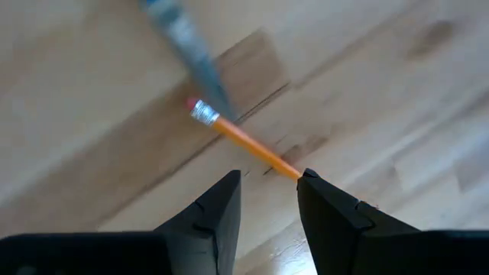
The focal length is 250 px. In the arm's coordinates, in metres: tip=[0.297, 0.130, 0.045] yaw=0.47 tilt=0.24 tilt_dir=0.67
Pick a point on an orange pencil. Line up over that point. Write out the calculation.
Orange pencil: at (244, 141)
Spot straight below the gripper: (248, 144)
Offset right in the image: about -0.002 m
Offset up in the image: about 0.002 m
Image right, in the arm's axes = (cos(yaw), sin(yaw)) = (cos(0.47), sin(0.47)) = (0.892, 0.453)
Image up, in the arm's axes = (-sin(yaw), cos(yaw)) = (-0.453, 0.892)
Move = offset right * image right + offset up * image up = -0.002 * (0.892, 0.453) + 0.002 * (-0.453, 0.892) = (-0.003, 0.001) m
New position = tip + move = (0.297, 0.130) + (-0.003, 0.001) = (0.294, 0.131) m
Distance to move = sqrt((-0.003)^2 + 0.001^2) = 0.003 m
Lined up before the move (within 0.02 m)? 0.003 < 0.02, so yes
